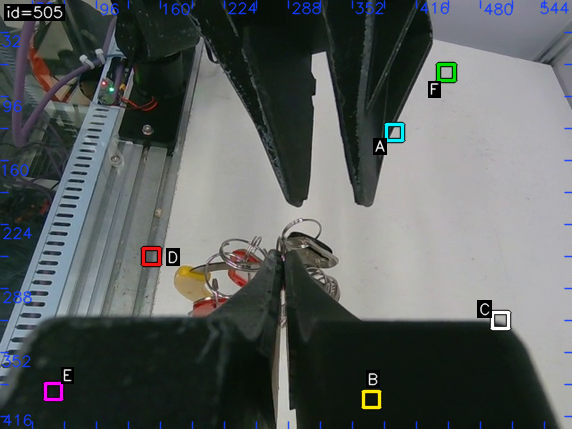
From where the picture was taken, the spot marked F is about 25.2 in away.
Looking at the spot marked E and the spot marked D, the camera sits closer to the spot marked E.
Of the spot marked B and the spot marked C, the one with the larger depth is the spot marked C.
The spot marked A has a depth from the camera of 21.3 in.
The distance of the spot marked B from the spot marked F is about 28.8 in.
